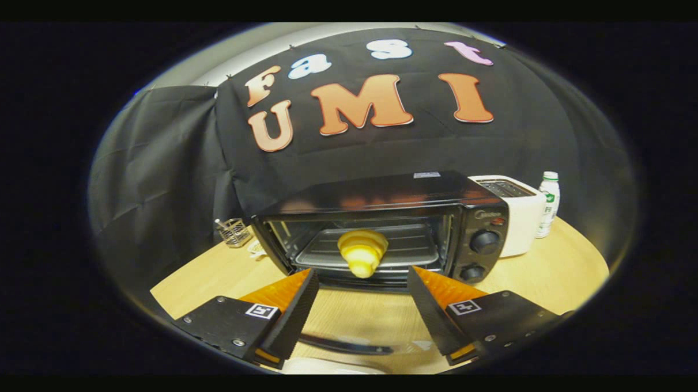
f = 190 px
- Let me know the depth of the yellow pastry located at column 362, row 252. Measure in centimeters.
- 24.2 centimeters.
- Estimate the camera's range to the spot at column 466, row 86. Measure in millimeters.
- 558 millimeters.
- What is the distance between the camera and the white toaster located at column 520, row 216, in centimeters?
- 20.0 centimeters.
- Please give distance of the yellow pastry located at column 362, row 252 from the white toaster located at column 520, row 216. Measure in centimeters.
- 25.9 centimeters.
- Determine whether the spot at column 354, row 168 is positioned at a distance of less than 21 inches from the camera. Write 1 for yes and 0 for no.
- 0
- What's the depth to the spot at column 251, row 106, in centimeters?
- 92.6 centimeters.
